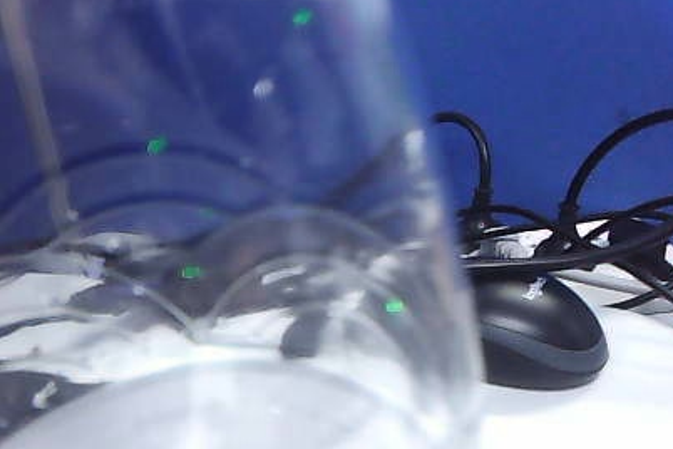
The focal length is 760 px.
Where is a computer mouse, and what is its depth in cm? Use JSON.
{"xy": [544, 339], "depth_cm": 27.9}
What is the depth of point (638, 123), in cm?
37.8
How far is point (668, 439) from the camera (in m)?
0.27
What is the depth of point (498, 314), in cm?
29.0
